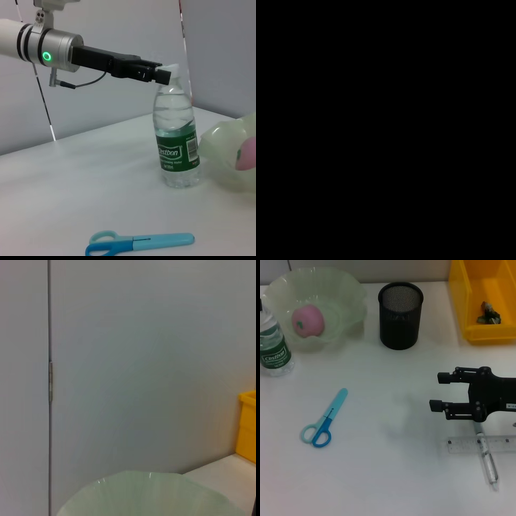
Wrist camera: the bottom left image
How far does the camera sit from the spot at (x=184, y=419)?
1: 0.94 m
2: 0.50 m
2

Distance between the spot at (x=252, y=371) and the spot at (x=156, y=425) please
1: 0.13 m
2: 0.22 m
2

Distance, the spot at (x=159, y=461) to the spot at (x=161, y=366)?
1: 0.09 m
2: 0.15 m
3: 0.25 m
2

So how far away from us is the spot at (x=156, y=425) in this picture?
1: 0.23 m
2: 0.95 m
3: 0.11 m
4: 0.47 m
4

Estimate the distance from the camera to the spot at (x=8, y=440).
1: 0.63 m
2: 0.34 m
2

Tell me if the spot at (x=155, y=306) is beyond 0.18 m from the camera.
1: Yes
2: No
1

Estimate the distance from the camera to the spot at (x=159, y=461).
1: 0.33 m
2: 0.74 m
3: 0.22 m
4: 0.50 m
4

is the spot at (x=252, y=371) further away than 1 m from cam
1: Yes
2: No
2

